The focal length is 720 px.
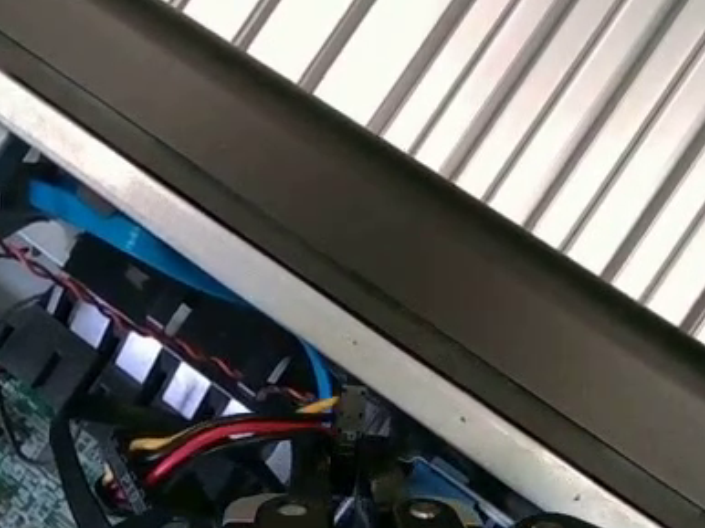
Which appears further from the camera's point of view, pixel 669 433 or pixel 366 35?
pixel 366 35

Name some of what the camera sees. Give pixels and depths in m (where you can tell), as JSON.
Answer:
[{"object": "blue cable", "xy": [125, 238]}, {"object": "case wall", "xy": [437, 254], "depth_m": 0.159}]

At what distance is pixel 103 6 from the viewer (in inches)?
6.67

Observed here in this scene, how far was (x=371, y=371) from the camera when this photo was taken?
0.16m

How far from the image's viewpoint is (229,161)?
163 mm

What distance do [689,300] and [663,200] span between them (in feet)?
0.15

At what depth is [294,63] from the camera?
35.1cm

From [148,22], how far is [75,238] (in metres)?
0.10

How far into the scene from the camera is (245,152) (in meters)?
0.16

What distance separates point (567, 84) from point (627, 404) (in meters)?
0.22

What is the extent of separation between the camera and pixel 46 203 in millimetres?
189

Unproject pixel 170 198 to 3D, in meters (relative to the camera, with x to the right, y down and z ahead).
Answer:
(-0.043, -0.015, 0.165)

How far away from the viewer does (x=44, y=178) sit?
19.2cm

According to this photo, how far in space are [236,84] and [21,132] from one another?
0.06 m

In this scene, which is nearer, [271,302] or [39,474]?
[271,302]

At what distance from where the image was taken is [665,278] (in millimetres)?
335

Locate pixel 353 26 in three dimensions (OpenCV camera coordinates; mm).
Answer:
(0, -116, 351)

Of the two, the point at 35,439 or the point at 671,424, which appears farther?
the point at 35,439
